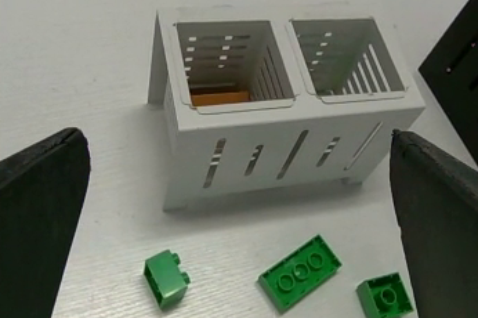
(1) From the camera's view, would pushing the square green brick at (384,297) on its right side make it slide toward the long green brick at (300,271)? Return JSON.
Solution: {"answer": "yes"}
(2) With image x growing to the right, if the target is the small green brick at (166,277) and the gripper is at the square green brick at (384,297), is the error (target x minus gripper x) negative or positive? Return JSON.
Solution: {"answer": "negative"}
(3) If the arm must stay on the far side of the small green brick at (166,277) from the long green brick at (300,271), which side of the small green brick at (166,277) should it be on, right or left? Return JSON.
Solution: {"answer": "left"}
